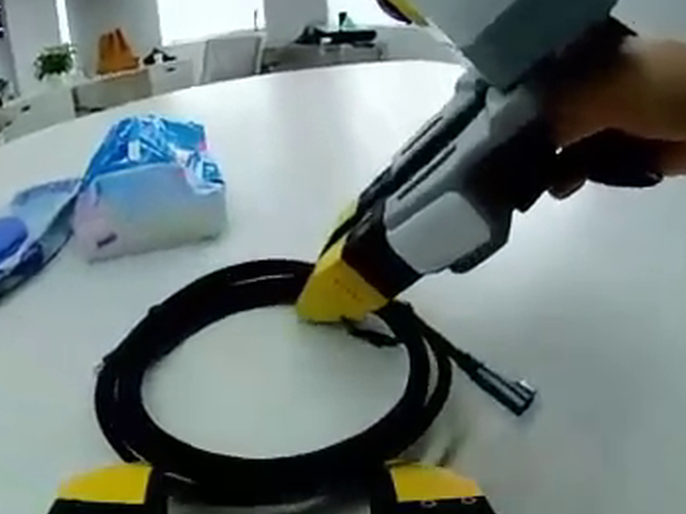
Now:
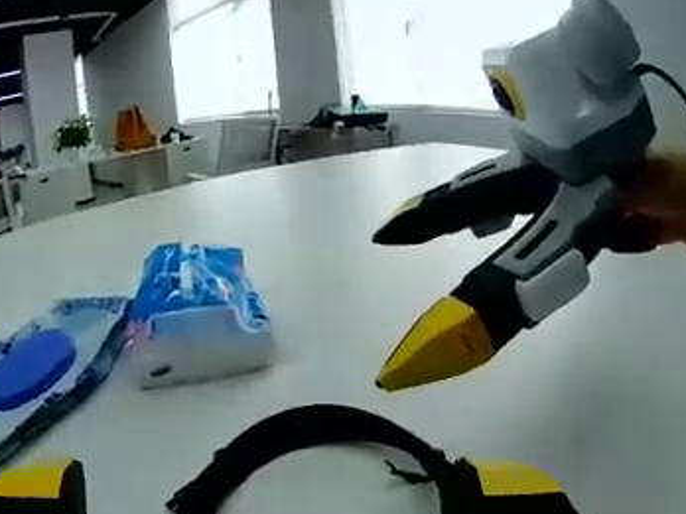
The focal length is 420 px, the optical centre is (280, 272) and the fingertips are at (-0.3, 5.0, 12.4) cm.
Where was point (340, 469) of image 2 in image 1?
[291, 329]
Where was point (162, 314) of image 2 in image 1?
[106, 175]
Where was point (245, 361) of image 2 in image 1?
[196, 227]
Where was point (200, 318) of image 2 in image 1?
[145, 177]
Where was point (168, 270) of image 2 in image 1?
[120, 141]
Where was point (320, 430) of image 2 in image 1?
[269, 289]
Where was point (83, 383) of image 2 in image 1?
[29, 259]
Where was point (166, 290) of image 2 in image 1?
[115, 155]
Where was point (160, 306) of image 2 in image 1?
[106, 168]
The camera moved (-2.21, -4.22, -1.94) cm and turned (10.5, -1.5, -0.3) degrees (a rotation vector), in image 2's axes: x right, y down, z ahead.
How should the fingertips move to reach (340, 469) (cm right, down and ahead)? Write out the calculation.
In image 1: (291, 329)
Lens distortion: too large to triangulate
Depth by eye ≈ 19.9 cm
Right of the camera ≈ 3.1 cm
Down from the camera ≈ 10.2 cm
From the fingertips = (right, down, depth) - fingertips = (3.1, 10.2, 19.9) - (-0.3, 5.0, 12.4) = (3.4, 5.2, 7.5) cm
If I closed now, would that point be between the fingertips? no
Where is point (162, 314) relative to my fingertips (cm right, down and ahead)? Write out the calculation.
In image 1: (106, 175)
Lens distortion: too large to triangulate
Depth by eye ≈ 26.7 cm
Right of the camera ≈ -7.7 cm
Down from the camera ≈ 2.7 cm
From the fingertips = (right, down, depth) - fingertips = (-7.7, 2.7, 26.7) - (-0.3, 5.0, 12.4) = (-7.4, -2.3, 14.3) cm
If I closed now, would that point be between the fingertips? no
